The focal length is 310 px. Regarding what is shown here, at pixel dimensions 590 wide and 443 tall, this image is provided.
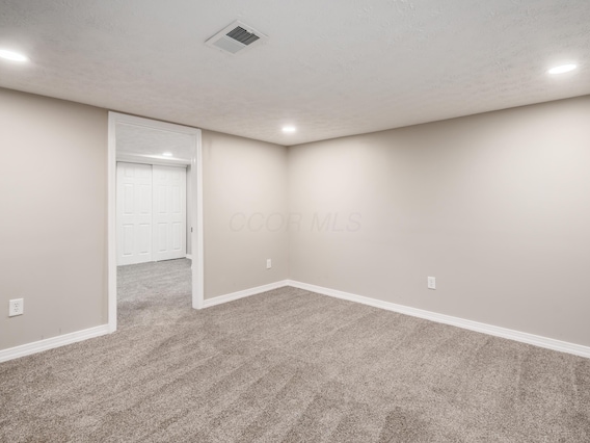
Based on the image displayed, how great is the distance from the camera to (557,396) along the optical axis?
2045 mm

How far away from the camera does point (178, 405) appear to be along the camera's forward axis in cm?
196

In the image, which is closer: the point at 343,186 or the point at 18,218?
the point at 18,218

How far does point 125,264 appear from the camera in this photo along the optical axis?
6.46 m

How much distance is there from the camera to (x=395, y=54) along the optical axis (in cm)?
191

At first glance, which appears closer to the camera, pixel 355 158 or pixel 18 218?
pixel 18 218

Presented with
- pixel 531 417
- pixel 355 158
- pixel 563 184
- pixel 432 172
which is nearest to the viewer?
pixel 531 417

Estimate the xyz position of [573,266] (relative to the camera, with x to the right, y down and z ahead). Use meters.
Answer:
(2.44, 0.40, 2.70)

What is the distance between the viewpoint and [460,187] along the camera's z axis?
3.28m

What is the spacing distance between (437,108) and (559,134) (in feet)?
3.43

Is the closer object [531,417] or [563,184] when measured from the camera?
[531,417]

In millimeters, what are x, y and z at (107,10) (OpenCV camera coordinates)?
(-902, -1013, 1486)

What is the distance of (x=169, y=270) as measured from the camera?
597 cm

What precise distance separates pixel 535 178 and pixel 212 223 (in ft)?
11.5

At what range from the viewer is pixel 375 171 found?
3.95 m

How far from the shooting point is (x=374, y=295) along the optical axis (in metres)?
4.00

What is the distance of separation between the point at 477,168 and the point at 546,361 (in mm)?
1810

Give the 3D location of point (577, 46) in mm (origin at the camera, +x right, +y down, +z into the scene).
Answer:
(1659, -1030, 1816)

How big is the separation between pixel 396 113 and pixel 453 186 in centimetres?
101

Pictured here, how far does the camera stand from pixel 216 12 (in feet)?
4.94

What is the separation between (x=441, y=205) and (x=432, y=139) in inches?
29.2

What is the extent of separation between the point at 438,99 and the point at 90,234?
346 cm

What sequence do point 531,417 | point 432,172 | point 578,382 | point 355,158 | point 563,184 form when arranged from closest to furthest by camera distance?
1. point 531,417
2. point 578,382
3. point 563,184
4. point 432,172
5. point 355,158
